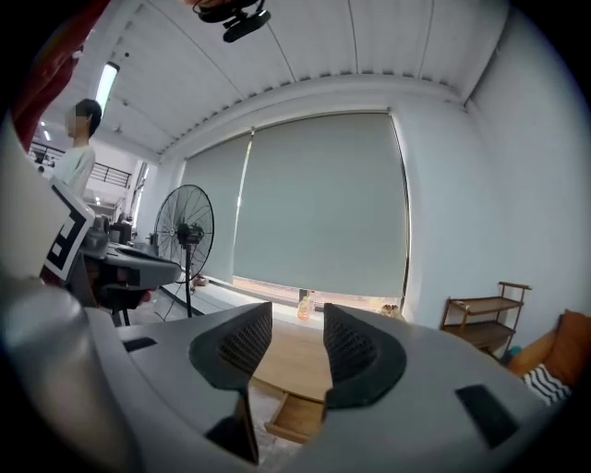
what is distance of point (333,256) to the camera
It's 119.1 cm away.
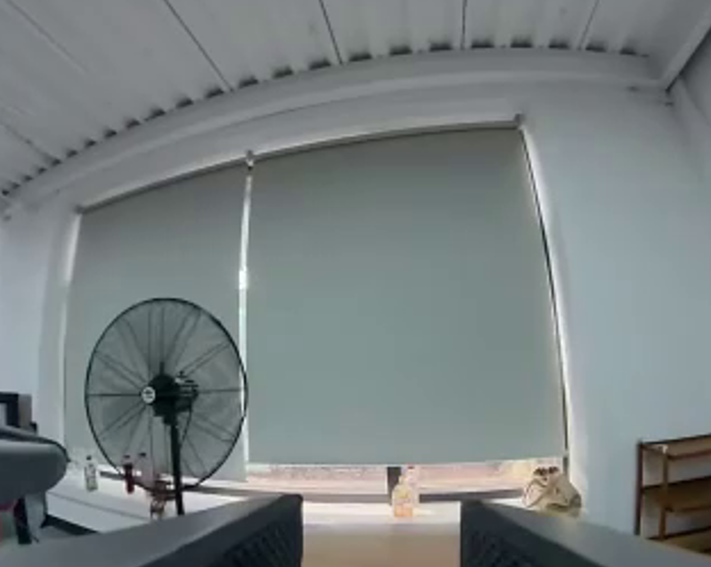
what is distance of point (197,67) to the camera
It's 188.8 cm away.
